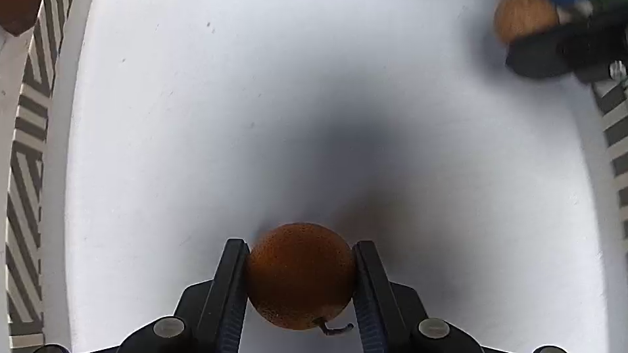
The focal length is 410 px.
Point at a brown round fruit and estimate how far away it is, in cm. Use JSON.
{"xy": [301, 266], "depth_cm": 10.5}
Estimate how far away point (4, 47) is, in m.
1.346
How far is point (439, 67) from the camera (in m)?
0.152
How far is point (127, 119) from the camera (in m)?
0.169
